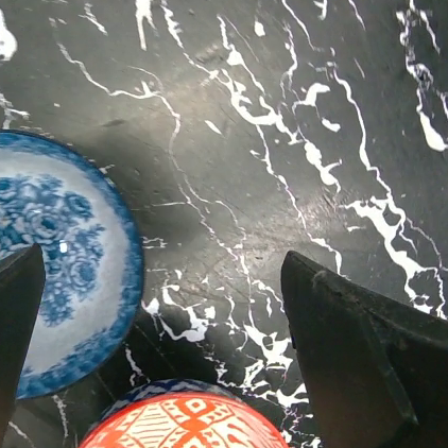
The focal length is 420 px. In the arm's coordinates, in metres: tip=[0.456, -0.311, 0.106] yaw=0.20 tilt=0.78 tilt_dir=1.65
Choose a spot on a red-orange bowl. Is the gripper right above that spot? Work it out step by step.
Red-orange bowl: at (184, 429)
Where the gripper would land: (145, 221)
Error right in the picture: about 0.013 m
Error up in the picture: about -0.086 m
Picture right, in the arm's axes = (cos(yaw), sin(yaw)) = (cos(0.20), sin(0.20)) = (0.980, 0.199)
Picture up, in the arm's axes = (-sin(yaw), cos(yaw)) = (-0.199, 0.980)
Move = error right * picture right + error up * picture up = 0.013 * (0.980, 0.199) + (-0.086) * (-0.199, 0.980) = (0.030, -0.082) m
Target = tip + move = (0.456, -0.311) + (0.030, -0.082) = (0.486, -0.393) m
Length of the move = sqrt(0.030^2 + (-0.082)^2) = 0.087 m
Lined up (within 0.02 m)? 0.087 >= 0.02, so no
